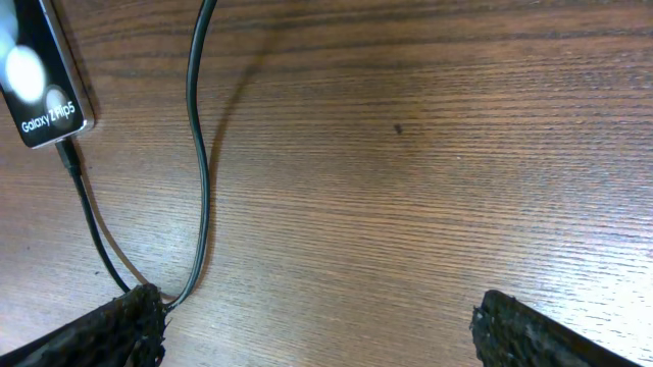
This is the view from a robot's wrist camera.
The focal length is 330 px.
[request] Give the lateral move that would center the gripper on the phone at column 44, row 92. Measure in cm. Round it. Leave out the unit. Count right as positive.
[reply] -18
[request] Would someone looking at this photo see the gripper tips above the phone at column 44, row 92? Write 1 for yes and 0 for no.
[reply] 0
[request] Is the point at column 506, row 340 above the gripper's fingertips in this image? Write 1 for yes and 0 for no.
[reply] 0
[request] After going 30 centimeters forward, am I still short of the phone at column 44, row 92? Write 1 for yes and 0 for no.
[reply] 0
